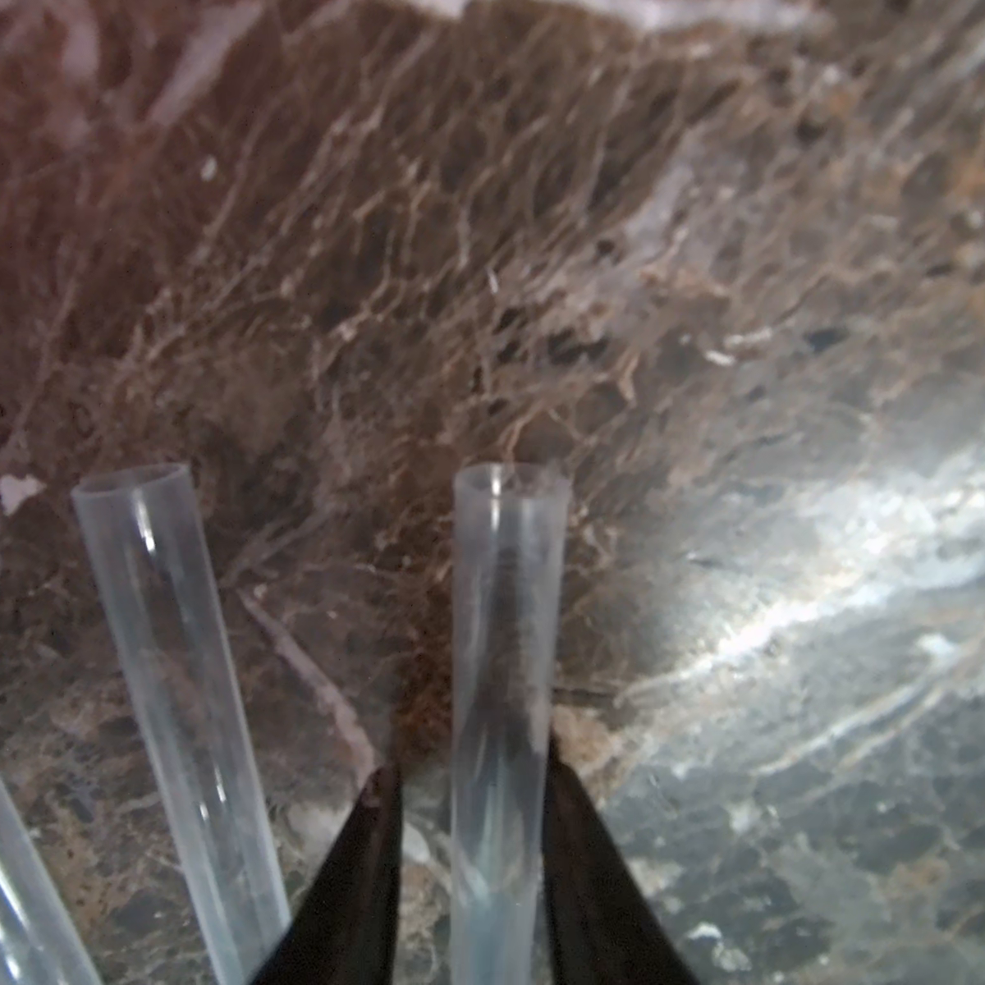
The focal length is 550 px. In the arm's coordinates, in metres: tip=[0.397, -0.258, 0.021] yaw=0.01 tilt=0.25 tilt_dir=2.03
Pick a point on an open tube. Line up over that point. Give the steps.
Open tube: pixel (503, 614)
Where the gripper would land: (466, 781)
Gap right in the image ≈ 0.006 m
Gap up in the image ≈ 0.031 m
Image right, in the arm's axes = (cos(yaw), sin(yaw)) = (cos(0.01), sin(0.01)) = (1.000, 0.010)
Image up, in the arm's axes = (-sin(yaw), cos(yaw)) = (-0.010, 1.000)
Move = gap right * image right + gap up * image up = 0.006 * (1.000, 0.010) + 0.031 * (-0.010, 1.000) = (0.006, 0.031) m
New position = tip + move = (0.397, -0.258) + (0.006, 0.031) = (0.403, -0.227) m
Length of the move = sqrt(0.006^2 + 0.031^2) = 0.032 m
Lined up to begin with (within 0.02 m)? 0.032 >= 0.02, so no
